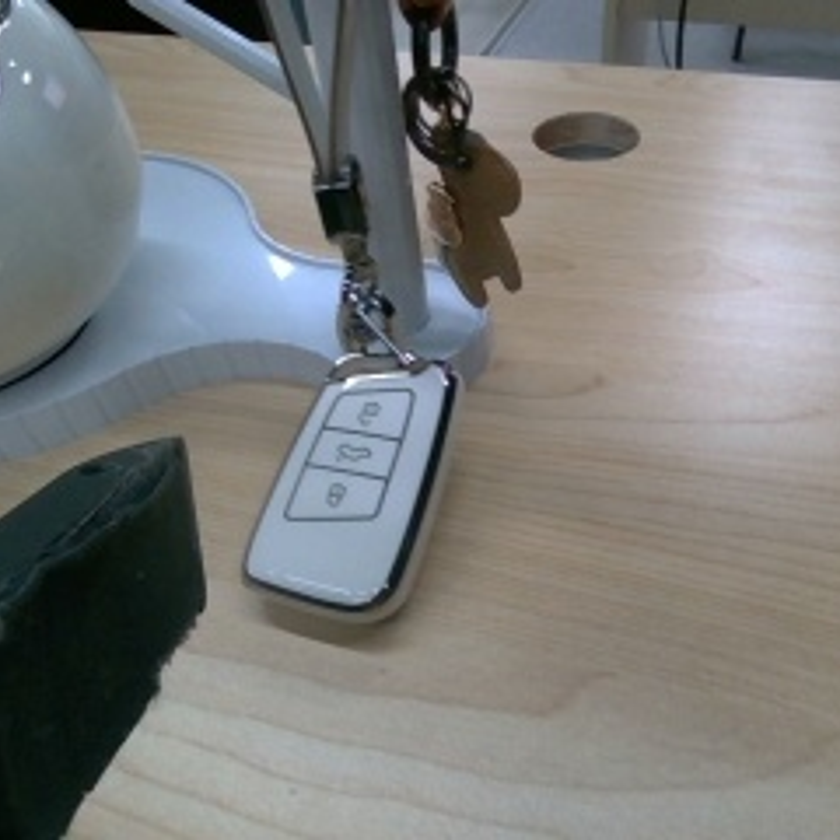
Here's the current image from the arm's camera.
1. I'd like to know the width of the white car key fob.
about 3.9 cm
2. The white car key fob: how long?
about 6.3 cm
